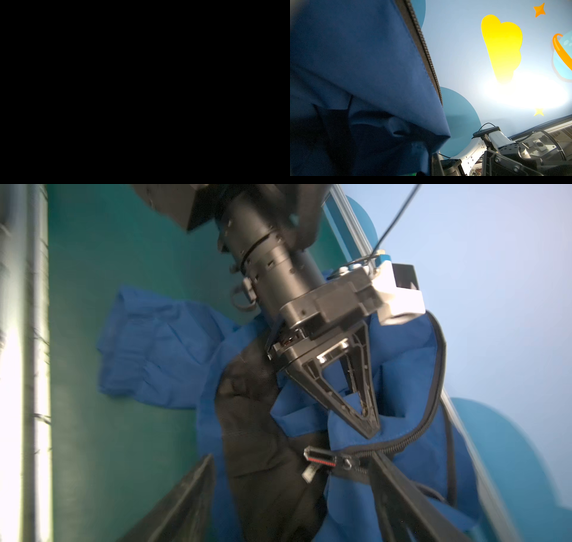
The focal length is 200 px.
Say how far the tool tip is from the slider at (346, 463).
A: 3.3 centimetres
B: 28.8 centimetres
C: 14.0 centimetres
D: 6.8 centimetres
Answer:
D: 6.8 centimetres
